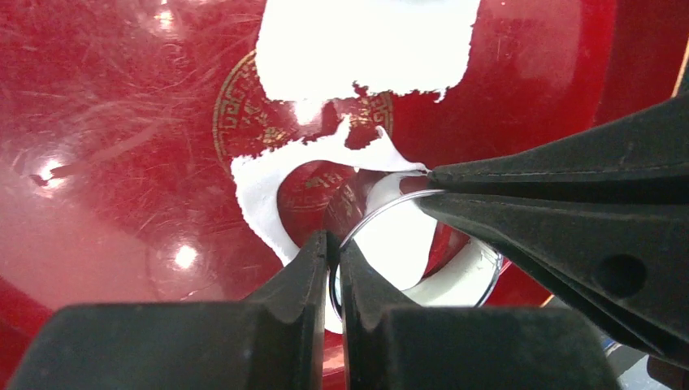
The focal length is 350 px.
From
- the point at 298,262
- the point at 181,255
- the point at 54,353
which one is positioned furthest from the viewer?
the point at 181,255

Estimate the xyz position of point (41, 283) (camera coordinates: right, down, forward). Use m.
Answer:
(-0.116, 0.033, 0.135)

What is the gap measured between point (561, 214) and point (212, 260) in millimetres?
128

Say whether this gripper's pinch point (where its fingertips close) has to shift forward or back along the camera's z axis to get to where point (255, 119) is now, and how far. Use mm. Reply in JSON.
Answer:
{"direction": "back", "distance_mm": 21}

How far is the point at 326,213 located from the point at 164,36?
3.44 inches

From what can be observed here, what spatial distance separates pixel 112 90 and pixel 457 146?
13.4cm

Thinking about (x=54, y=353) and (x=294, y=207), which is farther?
(x=294, y=207)

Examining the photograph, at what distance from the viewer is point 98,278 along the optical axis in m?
0.140

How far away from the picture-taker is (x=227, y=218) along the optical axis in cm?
14.3

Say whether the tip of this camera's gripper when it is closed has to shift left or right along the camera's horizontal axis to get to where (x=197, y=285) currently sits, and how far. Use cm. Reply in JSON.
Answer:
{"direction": "left", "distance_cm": 5.9}

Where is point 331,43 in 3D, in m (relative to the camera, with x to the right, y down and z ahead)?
(-0.002, -0.054, 0.123)

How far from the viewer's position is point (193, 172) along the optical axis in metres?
0.131

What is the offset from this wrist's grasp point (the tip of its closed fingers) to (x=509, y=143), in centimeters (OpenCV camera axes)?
(8.2, -4.3, 1.3)

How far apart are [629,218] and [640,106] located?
12.5cm

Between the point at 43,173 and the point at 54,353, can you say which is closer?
the point at 54,353

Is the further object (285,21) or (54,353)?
(285,21)

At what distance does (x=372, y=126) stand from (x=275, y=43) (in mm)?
48

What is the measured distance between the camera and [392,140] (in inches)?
5.77

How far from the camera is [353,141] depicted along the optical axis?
14.2 cm

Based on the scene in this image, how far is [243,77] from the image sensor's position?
122 mm

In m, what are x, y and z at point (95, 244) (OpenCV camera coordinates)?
(-0.094, 0.018, 0.134)

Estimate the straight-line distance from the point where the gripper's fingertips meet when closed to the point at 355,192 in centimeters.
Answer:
2.3

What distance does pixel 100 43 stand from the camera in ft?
0.352

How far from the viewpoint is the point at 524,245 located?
0.287 ft

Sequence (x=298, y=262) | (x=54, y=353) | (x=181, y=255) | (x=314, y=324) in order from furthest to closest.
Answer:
1. (x=181, y=255)
2. (x=298, y=262)
3. (x=314, y=324)
4. (x=54, y=353)

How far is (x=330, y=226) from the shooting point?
0.154m

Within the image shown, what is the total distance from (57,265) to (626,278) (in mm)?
176
